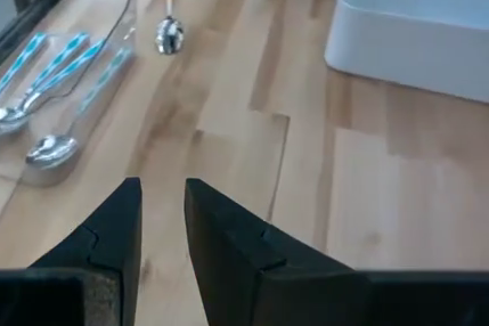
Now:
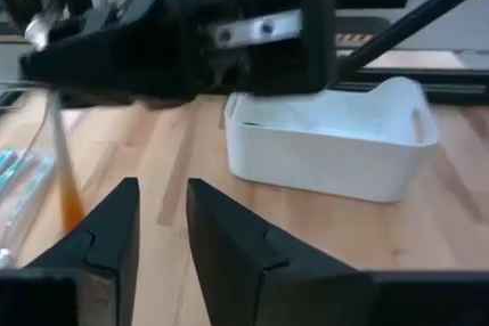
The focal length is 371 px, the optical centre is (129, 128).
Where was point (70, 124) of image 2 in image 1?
[144, 6]
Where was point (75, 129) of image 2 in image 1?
[150, 11]
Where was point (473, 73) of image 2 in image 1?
out of view
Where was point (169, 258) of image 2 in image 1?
[263, 140]
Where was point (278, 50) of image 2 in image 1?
out of view
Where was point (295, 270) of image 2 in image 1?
on the gripper
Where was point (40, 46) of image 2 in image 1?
out of view
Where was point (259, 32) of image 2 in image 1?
out of view
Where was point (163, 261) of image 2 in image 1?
[258, 143]
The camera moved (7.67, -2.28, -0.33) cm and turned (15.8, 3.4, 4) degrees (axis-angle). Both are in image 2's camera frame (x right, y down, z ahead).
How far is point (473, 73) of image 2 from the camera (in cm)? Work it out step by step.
In image 1: out of view, so can't triangulate
Estimated depth ≈ 52.1 cm
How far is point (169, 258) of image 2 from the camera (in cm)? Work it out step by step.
In image 1: (263, 140)
Lens distortion: small
Corrected for the turn = (263, 140) rotated by (-15.8, -3.4, -4) degrees = (248, 236)
Shift in x = 248 - 169 = 79 px
Pixels from centre = 248 - 129 = 119 px
Depth = (focal length * move right - pixels from centre * move ahead) / shift = (371 * 7.67 - 119 * (-0.33)) / 79 = (2845.57 - (-39.27)) / 79 = 2884.84 / 79 = 36.5 cm
